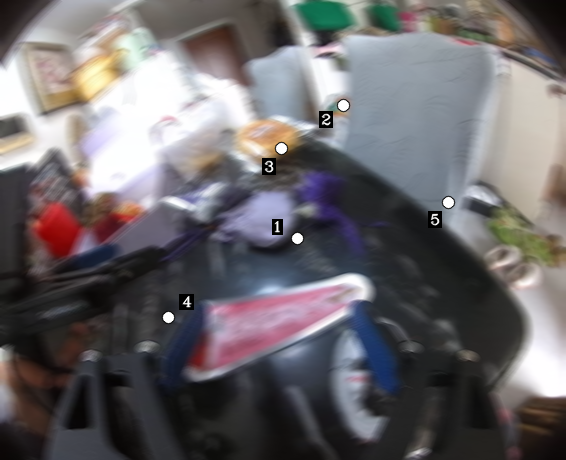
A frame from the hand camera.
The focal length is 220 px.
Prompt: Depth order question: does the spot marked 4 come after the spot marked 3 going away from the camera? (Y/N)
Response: N

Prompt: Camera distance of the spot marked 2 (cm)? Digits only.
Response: 166.8

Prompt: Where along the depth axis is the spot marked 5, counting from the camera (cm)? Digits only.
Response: 32.5

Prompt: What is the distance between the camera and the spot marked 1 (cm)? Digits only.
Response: 21.3

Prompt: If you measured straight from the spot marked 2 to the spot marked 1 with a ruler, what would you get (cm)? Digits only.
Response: 201.2

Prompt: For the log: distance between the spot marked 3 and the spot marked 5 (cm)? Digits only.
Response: 33.1

